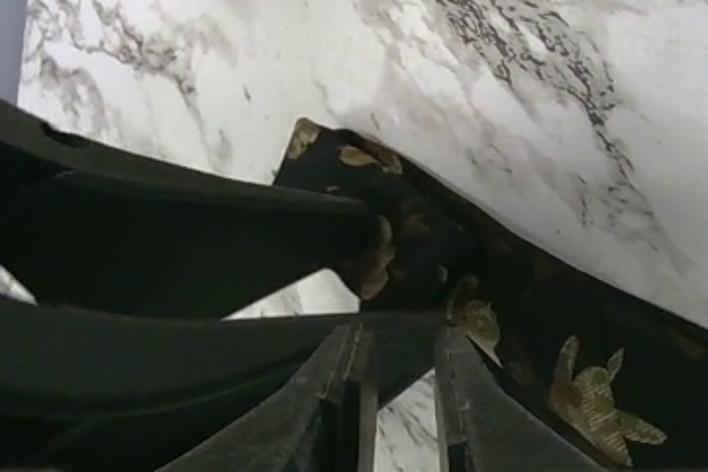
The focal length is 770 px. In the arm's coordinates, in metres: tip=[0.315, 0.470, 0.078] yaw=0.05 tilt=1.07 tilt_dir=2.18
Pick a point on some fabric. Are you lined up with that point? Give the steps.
Fabric: at (632, 382)
Where the gripper would land if lowered straight down: (401, 346)
Offset right in the picture ≈ 0.024 m
Offset up in the picture ≈ -0.011 m
Picture right, in the arm's axes = (cos(yaw), sin(yaw)) = (cos(0.05), sin(0.05)) = (0.999, 0.050)
Picture up, in the arm's axes = (-sin(yaw), cos(yaw)) = (-0.050, 0.999)
Move = offset right * picture right + offset up * picture up = 0.024 * (0.999, 0.050) + (-0.011) * (-0.050, 0.999) = (0.025, -0.010) m
Target = tip + move = (0.315, 0.470) + (0.025, -0.010) = (0.340, 0.460) m
Distance to move = sqrt(0.025^2 + (-0.010)^2) = 0.027 m
Lined up (within 0.02 m)? 0.027 >= 0.02, so no
